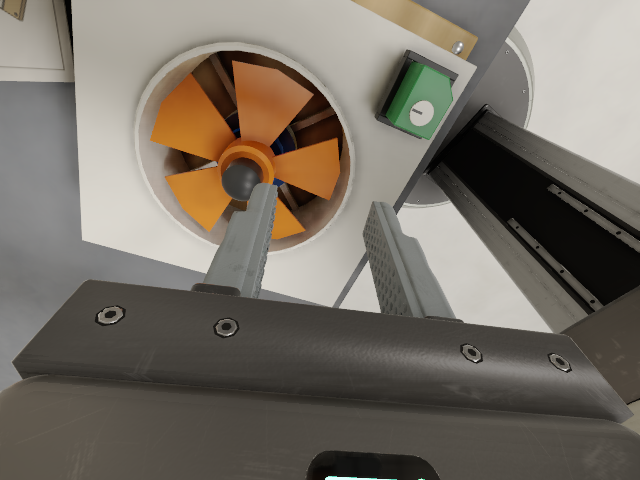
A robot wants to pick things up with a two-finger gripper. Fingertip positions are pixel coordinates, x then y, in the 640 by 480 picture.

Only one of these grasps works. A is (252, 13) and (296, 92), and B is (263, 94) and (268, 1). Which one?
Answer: B

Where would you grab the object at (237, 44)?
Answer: [[122, 98], [165, 121]]

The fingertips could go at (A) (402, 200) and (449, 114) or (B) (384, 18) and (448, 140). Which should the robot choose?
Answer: B

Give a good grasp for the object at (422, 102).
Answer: [[376, 157], [455, 18]]

